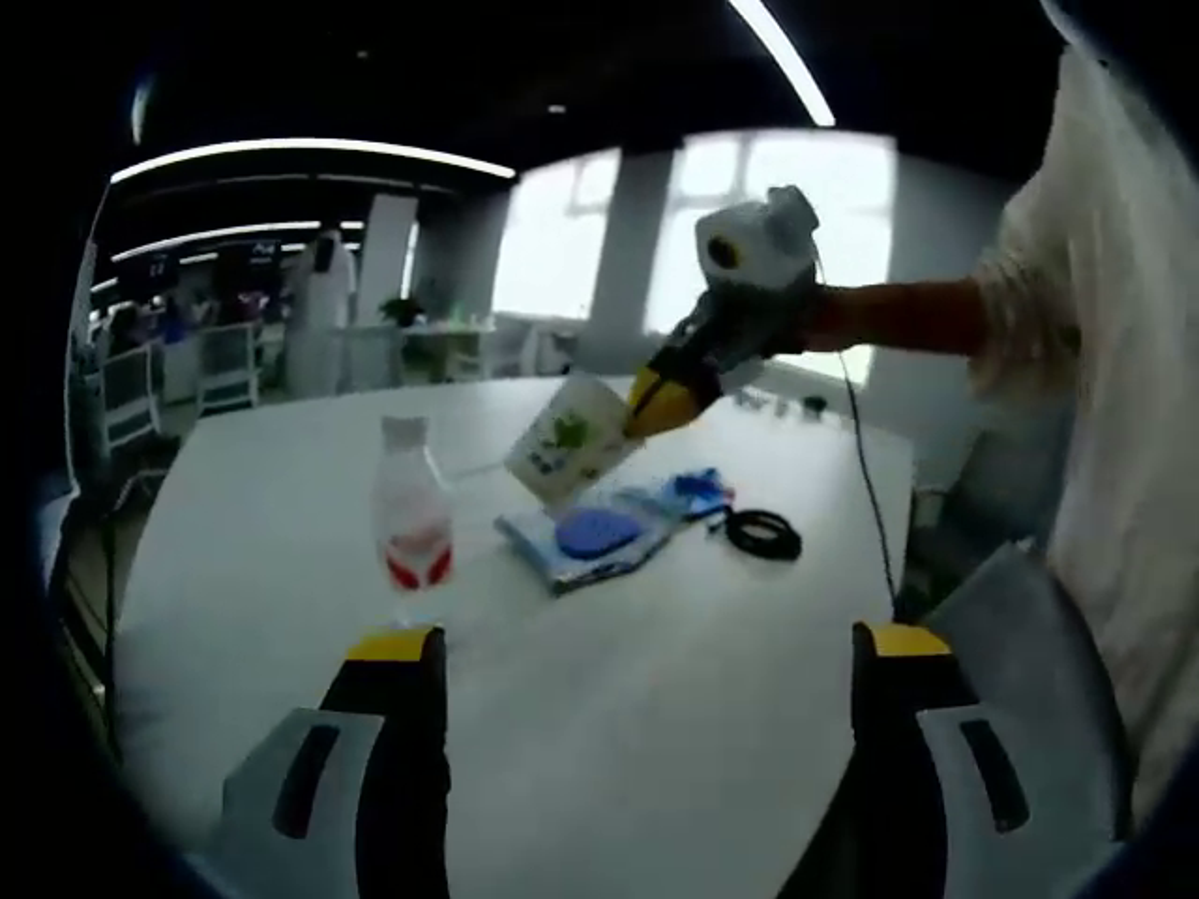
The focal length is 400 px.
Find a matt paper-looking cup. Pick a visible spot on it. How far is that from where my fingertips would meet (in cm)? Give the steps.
Where the fingertips would meet: pixel (630, 617), depth ≈ 12.4 cm
Matt paper-looking cup: pixel (572, 444), depth ≈ 24.7 cm
Ahead = object depth − fingertip depth = 24.7 − 12.4 = 12.3 cm
Right of the fingertips ≈ -3.9 cm
Down from the fingertips ≈ -6.2 cm
Straight-line distance = √(ahead² + right² + down²) = √(12.3² + (-3.9)² + (-6.2)²) = 14.3 cm
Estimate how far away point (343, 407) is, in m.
0.72
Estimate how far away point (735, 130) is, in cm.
217.5
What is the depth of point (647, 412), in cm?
25.1
